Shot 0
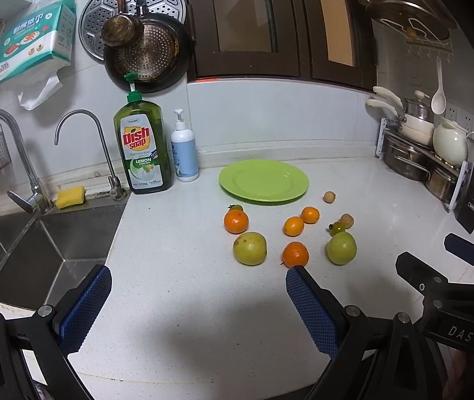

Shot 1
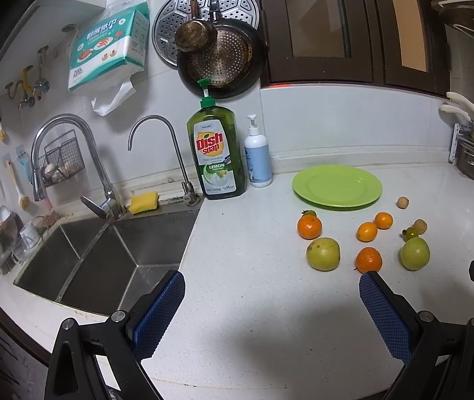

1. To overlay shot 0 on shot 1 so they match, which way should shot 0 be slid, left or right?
right
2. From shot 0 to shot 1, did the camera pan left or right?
left
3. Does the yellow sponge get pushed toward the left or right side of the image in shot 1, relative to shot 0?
right
